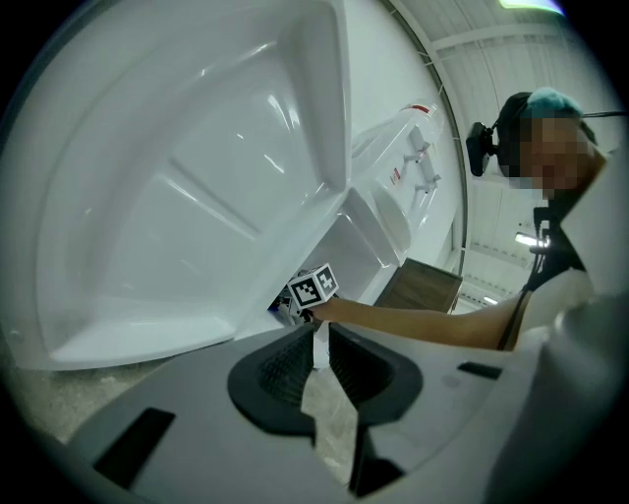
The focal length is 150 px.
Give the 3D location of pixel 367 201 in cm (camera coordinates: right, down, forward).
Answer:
(10.2, -10.1, 28.2)

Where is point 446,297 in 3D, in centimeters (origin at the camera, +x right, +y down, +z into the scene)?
(83.0, 29.7, 74.1)

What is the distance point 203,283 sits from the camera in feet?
0.500

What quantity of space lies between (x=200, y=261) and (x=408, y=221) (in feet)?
1.299

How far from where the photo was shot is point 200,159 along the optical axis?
0.279ft

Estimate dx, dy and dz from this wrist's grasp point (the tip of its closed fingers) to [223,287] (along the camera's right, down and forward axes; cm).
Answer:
(-13.5, -0.3, 7.2)

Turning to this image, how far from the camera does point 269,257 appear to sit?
221 mm

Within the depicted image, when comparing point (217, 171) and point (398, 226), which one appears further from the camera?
point (398, 226)

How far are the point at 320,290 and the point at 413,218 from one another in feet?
1.296

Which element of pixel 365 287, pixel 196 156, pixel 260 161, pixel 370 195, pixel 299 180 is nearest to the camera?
pixel 196 156

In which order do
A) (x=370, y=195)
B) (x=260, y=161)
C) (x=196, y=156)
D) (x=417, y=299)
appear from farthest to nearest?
(x=417, y=299)
(x=370, y=195)
(x=260, y=161)
(x=196, y=156)

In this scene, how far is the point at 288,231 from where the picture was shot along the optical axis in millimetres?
233

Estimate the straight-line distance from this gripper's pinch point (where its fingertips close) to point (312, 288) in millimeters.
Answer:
174

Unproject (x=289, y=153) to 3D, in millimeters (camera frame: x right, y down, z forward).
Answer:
(-32, -116, 155)

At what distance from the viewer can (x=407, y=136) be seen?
31.0cm

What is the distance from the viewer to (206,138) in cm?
7.9

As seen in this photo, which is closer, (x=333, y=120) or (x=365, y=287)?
(x=333, y=120)

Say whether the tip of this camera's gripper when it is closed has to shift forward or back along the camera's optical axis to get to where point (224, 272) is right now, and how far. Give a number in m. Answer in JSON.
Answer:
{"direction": "forward", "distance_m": 0.063}

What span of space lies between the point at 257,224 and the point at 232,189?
60 mm

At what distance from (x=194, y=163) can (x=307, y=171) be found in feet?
0.494

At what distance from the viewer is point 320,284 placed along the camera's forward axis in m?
0.283

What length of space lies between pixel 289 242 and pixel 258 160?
0.132 metres

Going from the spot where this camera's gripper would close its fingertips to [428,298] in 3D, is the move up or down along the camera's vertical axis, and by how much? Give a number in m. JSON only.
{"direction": "down", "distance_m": 0.263}

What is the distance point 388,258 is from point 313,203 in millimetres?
290

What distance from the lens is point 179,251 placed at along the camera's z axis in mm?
109

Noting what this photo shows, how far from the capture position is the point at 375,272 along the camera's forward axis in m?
0.425

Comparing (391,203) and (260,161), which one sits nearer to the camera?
(260,161)
